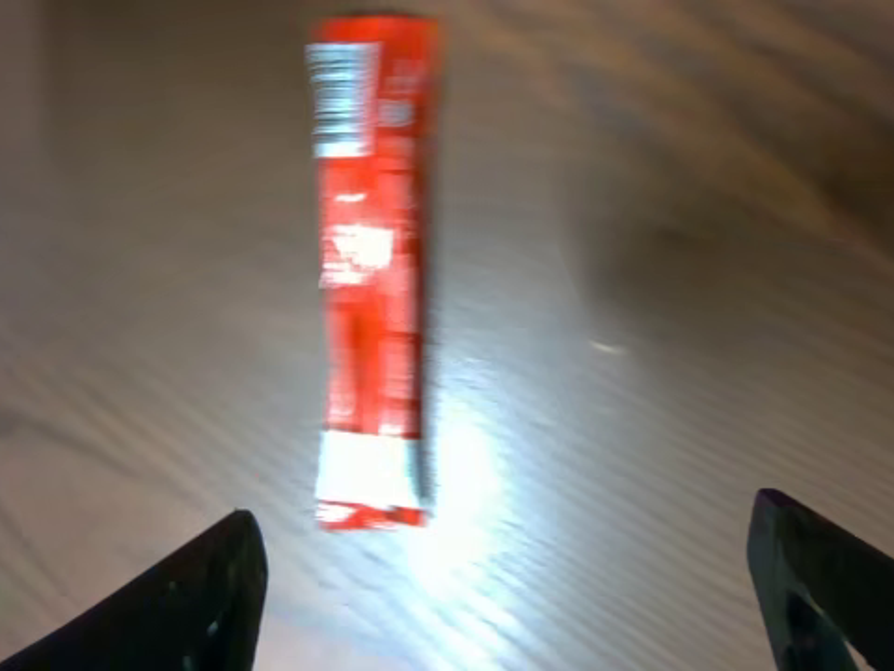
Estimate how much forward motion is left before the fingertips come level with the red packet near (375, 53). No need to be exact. 0.11 m
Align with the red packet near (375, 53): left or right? Left
